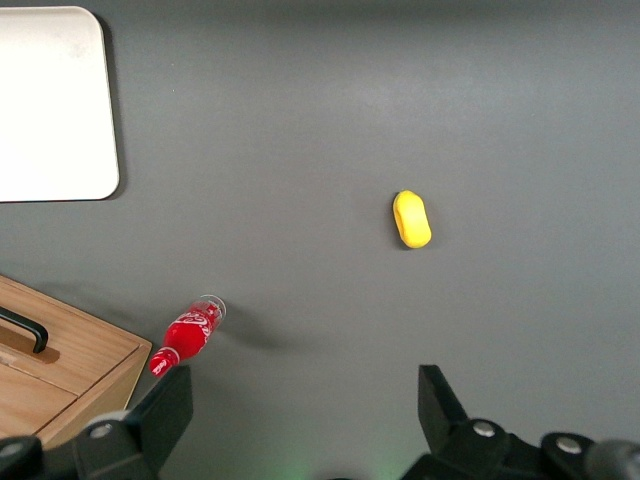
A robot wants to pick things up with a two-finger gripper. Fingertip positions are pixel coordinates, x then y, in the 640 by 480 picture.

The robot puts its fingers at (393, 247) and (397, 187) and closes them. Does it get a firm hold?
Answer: No

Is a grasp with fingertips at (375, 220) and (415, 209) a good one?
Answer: No

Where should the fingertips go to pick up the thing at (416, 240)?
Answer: [[389, 224], [428, 213]]

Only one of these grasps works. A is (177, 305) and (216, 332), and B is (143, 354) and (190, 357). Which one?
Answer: B

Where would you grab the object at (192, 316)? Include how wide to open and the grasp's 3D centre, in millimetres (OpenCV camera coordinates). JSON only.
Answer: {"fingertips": [[149, 334], [190, 360]], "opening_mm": 58, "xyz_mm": [-189, 131, 469]}

